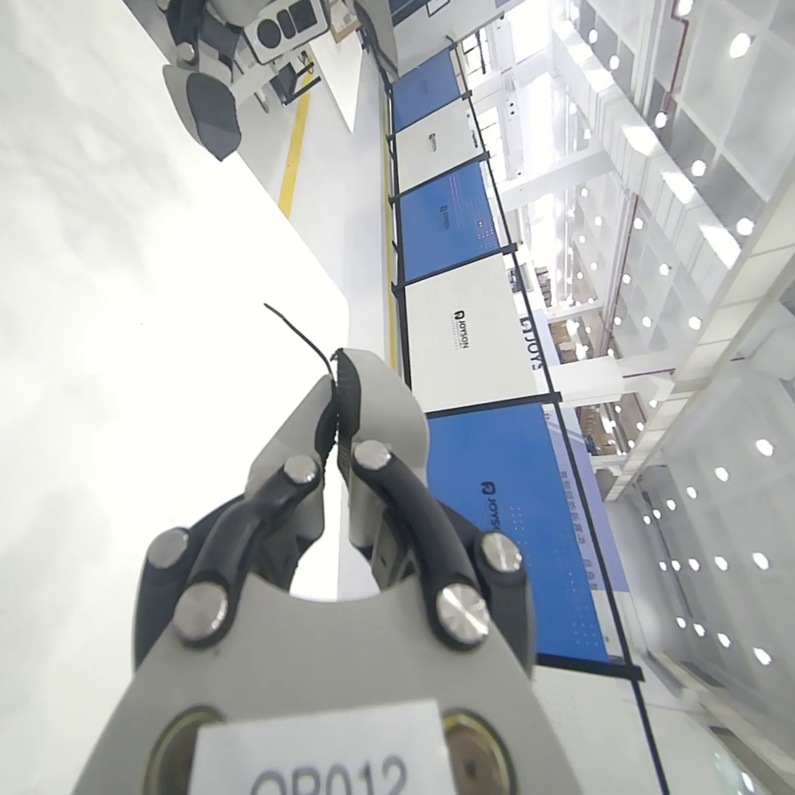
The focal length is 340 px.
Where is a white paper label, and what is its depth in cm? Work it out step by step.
Position in the image: (389, 749)
Opposite edges: (196, 747), (446, 747)
Size in the image = 446 − 196 = 250 px
Actual size ≈ 3.2 cm
Distance = focal length × actual size ÷ size in the image = 340 × 3.2 ÷ 250 = 4.4 cm
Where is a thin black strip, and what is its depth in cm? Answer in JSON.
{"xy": [537, 398], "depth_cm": 190.0}
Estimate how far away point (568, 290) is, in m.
5.054
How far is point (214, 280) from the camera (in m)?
0.376
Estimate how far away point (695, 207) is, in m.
3.094
